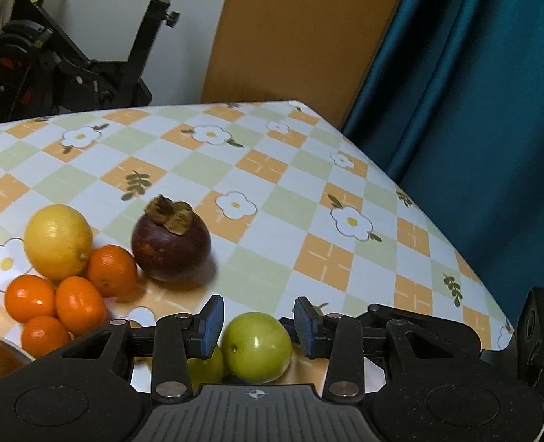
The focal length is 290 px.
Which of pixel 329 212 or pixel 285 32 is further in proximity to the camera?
pixel 285 32

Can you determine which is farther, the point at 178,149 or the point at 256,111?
the point at 256,111

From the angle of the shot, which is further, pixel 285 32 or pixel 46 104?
pixel 46 104

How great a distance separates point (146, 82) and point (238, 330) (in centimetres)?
122.7

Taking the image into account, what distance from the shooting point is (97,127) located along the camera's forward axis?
13.25 inches

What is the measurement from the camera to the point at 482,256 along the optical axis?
1.230 feet

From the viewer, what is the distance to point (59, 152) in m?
0.282

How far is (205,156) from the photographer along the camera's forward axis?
1.155ft

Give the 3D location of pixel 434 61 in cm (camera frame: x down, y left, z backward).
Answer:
(-31.5, -32.2, -45.2)

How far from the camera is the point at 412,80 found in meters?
0.512

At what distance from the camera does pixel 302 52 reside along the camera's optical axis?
0.517 metres

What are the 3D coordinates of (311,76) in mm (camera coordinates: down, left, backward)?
(-299, -85, -555)

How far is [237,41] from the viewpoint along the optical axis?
49.8cm

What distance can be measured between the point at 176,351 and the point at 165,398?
0.020 meters

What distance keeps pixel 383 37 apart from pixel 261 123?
1.079 feet

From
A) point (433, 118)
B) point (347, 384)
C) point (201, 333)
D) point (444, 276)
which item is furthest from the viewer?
point (433, 118)

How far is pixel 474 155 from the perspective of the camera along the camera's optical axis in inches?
14.68

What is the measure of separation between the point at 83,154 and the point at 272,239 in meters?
0.245

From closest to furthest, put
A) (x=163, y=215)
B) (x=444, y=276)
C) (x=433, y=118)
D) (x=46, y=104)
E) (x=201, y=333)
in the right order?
(x=201, y=333)
(x=163, y=215)
(x=444, y=276)
(x=433, y=118)
(x=46, y=104)

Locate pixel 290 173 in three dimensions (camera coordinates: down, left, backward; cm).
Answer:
(-6.1, -2.4, -37.9)

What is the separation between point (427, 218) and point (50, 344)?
48.3 cm

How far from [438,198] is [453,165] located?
0.062m

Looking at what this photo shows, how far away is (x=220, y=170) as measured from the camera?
34.0cm
